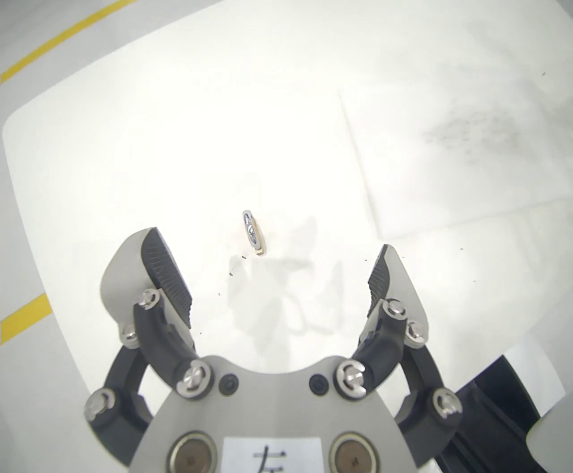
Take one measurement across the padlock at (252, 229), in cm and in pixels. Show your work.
Real size ≈ 5.0 cm
Edges: (246, 210), (261, 254)
Size in the image = √((261 - 246)² + (254 - 210)²) = 46 px
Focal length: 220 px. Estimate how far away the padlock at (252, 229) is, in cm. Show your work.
Distance from the camera = focal length × real size / size in the image = 220 × 5.0 / 46 = 23.9 cm
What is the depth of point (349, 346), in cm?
23.9
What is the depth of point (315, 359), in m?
0.237
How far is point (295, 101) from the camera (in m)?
0.273
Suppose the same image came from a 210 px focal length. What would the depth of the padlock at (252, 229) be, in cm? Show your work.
Distance from the camera = focal length × real size / size in the image = 210 × 5.0 / 46 = 22.8 cm
